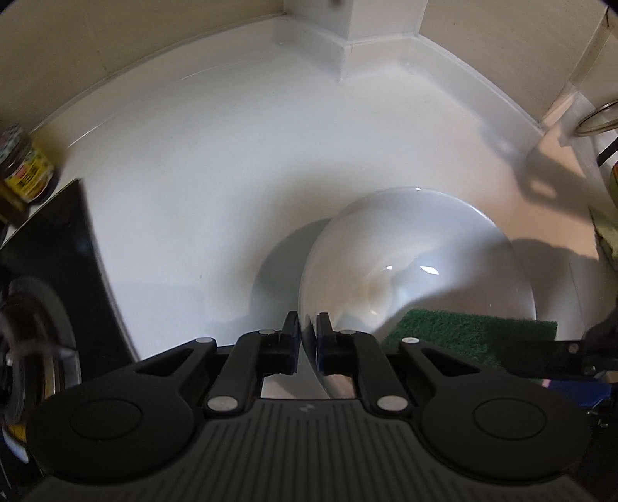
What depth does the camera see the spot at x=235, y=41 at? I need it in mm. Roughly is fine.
Its depth is about 331 mm.
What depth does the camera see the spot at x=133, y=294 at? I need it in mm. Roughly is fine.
Its depth is about 210 mm.
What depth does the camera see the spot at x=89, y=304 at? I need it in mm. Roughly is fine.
Its depth is about 196 mm.
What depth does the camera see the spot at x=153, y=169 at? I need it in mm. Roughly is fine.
Its depth is about 262 mm.
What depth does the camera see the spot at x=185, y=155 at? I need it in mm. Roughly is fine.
Its depth is about 270 mm.
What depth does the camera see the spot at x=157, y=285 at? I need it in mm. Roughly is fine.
Its depth is about 215 mm.
